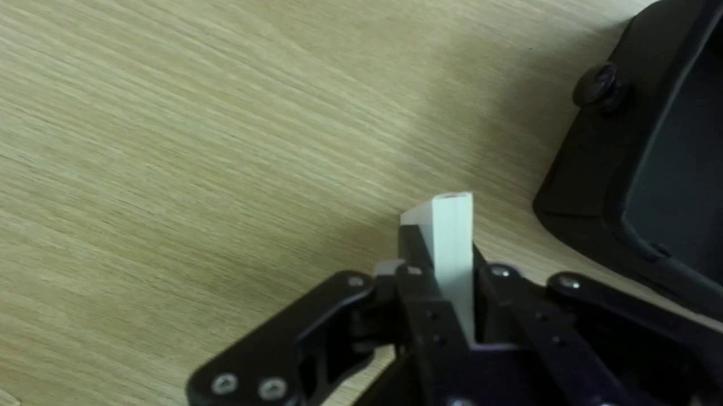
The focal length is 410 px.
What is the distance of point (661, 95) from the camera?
176 millimetres

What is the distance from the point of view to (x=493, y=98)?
0.759ft

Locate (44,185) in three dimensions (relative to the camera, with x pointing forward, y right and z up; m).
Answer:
(0.203, -0.155, 0.010)

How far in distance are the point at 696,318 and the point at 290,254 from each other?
24.0 cm

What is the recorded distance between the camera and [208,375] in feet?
0.278

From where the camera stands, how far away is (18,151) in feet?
0.663

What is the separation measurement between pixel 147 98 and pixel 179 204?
5.6cm

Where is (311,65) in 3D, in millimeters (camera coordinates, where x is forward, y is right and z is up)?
(219, -26, 74)

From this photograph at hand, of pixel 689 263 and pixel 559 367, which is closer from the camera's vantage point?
pixel 559 367

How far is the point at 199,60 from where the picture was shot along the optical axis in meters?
0.212

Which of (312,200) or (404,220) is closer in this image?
(404,220)

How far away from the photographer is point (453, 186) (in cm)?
23.0

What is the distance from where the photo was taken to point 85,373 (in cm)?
20.6

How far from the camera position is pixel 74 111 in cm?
20.5

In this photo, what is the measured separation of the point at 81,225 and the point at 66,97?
6.3 centimetres

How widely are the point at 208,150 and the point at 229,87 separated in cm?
3.4

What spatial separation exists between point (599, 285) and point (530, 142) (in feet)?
0.434

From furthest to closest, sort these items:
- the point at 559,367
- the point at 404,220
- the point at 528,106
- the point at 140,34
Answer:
the point at 528,106 → the point at 140,34 → the point at 404,220 → the point at 559,367

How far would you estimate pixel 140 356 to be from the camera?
0.686ft

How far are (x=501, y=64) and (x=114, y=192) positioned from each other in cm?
21.6

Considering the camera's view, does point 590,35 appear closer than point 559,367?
No

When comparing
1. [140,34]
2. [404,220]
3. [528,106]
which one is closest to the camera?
[404,220]

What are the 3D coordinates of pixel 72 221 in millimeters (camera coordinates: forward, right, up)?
(205, -143, -8)
